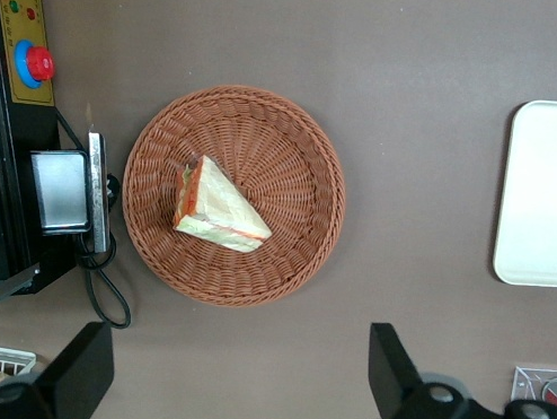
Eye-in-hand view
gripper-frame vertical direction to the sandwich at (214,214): down
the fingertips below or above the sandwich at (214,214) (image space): below
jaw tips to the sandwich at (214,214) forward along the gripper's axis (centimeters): 35.0
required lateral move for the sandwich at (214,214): left
